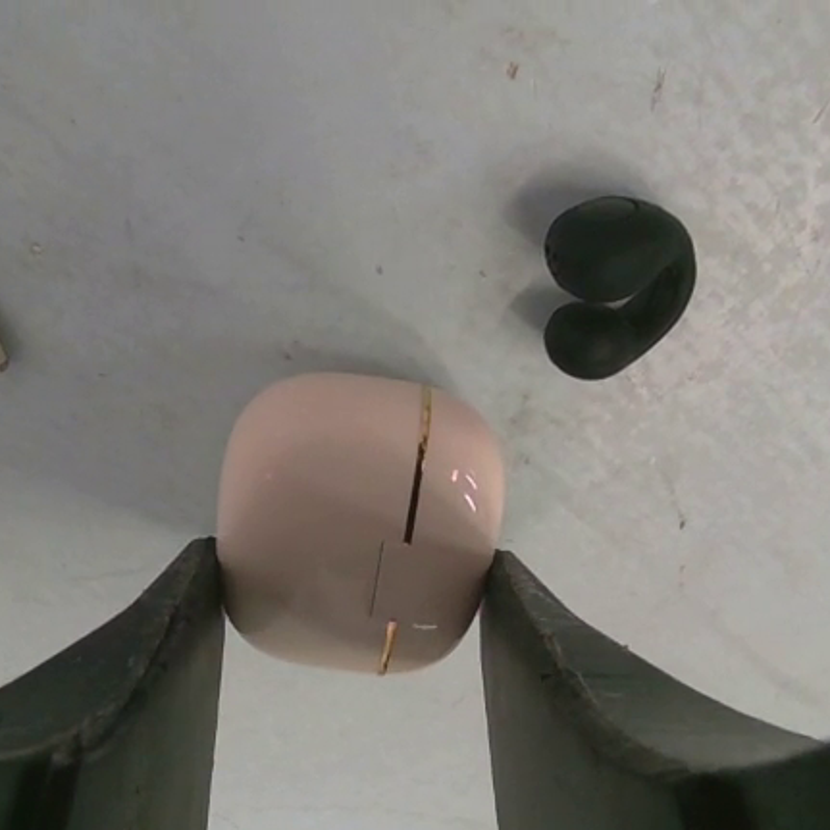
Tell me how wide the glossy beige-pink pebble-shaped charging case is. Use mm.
about 43 millimeters
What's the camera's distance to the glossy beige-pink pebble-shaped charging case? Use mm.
about 120 millimeters
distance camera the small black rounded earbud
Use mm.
about 111 millimeters
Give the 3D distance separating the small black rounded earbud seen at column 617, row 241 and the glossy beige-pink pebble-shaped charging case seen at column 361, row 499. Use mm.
about 50 millimeters
